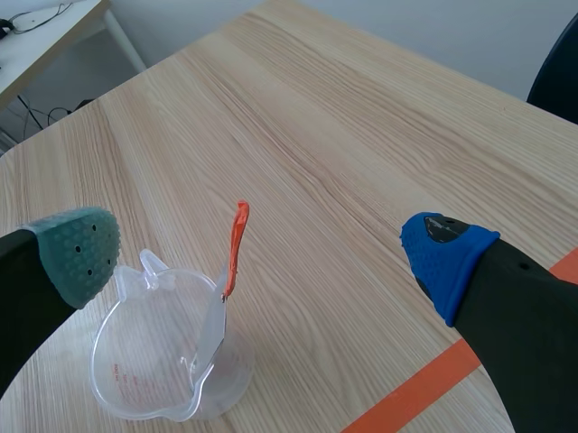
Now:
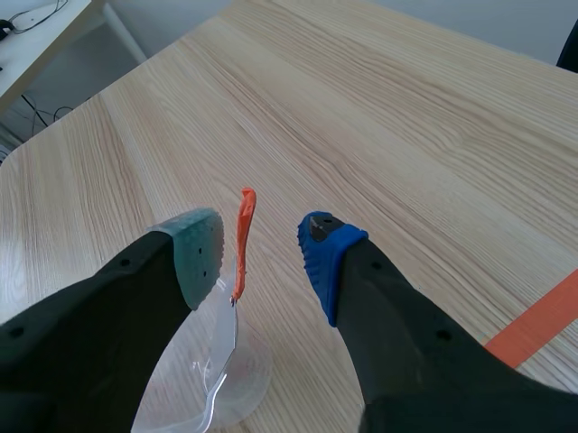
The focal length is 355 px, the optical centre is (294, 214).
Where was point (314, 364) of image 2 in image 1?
[293, 363]
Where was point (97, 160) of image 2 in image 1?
[94, 163]
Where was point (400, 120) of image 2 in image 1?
[383, 142]
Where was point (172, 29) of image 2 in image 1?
[171, 39]
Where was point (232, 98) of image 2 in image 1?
[228, 112]
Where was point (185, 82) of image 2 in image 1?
[183, 93]
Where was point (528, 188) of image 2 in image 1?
[493, 210]
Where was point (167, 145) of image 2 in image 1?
[163, 153]
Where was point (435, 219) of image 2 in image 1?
hidden
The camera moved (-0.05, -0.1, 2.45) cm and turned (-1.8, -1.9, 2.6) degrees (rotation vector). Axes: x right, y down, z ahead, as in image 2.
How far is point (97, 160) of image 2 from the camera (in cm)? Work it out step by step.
Match in image 1: (94, 163)
Lens distortion: small
Corrected for the turn = (94, 163) rotated by (1.8, 1.9, -2.6) degrees = (106, 161)
Disparity in x = 106 - 97 = 9 px, too small to triangulate
Estimated depth ≈ 48.5 cm
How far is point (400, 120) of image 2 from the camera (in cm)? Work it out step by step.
Match in image 1: (383, 142)
Lens distortion: small
Corrected for the turn = (383, 142) rotated by (1.8, 1.9, -2.6) degrees = (393, 125)
Disparity in x = 393 - 400 = -7 px, too small to triangulate
Estimated depth ≈ 35.3 cm
